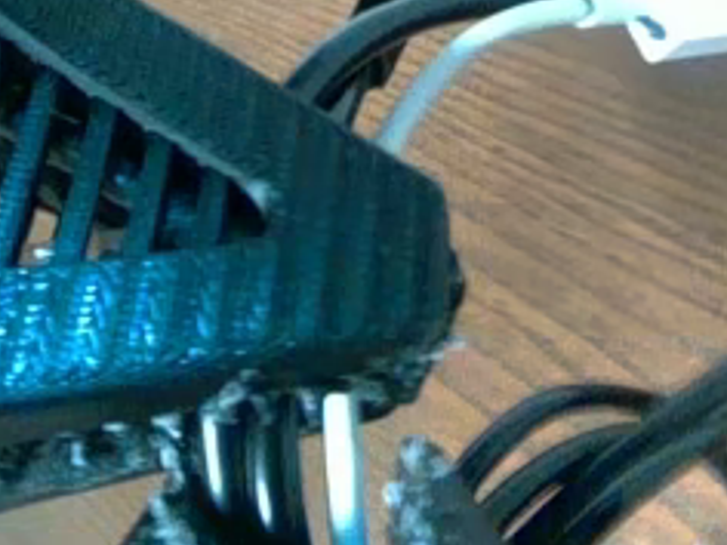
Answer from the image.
[request] The surface at (275, 404) is how far from the camera? [metres] Round it. Leave out the unit.
[reply] 0.08
[request] How far does the surface at (398, 275) lie from the point of view of this shot? [metres] Round it. Leave out the unit.
[reply] 0.07
[request] Range to the surface at (679, 355)? [metres] Round it. Leave out the unit.
[reply] 0.29
[request] How far is the surface at (435, 512) from me, looking through this camera? [metres] Round it. Leave out the unit.
[reply] 0.09
[request] what is distance of the surface at (426, 152) to the camera
[metres] Round it. Leave out the unit.
[reply] 0.35
[request] Work out how far the surface at (238, 337) is from the camera's viewpoint. [metres] Round it. Leave out the unit.
[reply] 0.07
[request] need distance the surface at (275, 404) to the surface at (238, 337)
[metres] Round it. Leave out the unit.
[reply] 0.01
